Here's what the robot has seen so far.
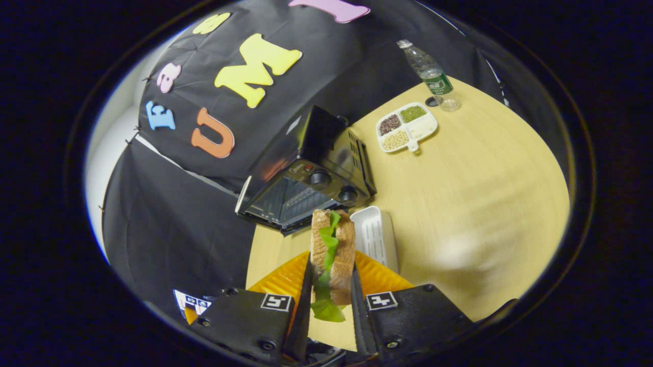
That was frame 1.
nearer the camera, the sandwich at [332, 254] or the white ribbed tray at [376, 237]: the sandwich
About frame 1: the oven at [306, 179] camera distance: 27.6 cm
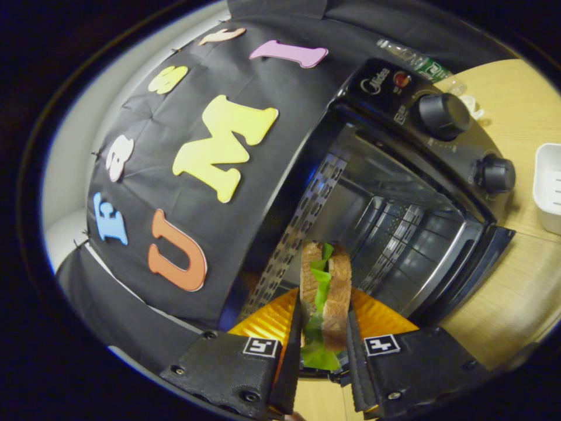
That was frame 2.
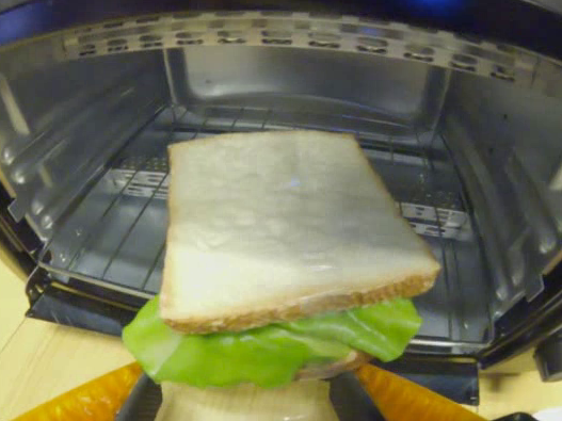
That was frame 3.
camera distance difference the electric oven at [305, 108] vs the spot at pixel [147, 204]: 9.9 cm
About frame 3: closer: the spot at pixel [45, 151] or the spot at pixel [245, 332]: the spot at pixel [245, 332]
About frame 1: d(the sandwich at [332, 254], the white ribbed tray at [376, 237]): 20.3 cm
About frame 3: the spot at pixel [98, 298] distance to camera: 18.0 cm
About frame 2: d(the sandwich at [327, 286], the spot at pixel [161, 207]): 70.1 cm
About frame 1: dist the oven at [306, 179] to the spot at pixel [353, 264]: 19.9 cm
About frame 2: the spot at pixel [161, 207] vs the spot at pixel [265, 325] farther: the spot at pixel [161, 207]
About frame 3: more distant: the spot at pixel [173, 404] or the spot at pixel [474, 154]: the spot at pixel [474, 154]
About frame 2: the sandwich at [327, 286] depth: 10.1 cm
